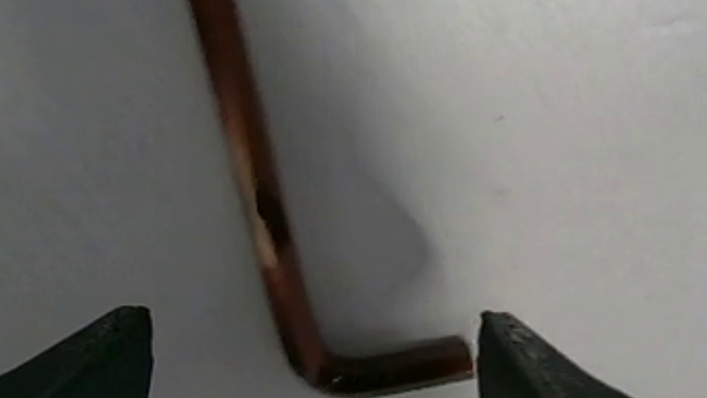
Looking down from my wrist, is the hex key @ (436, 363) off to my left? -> no
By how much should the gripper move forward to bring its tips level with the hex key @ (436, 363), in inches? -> 0.5in.
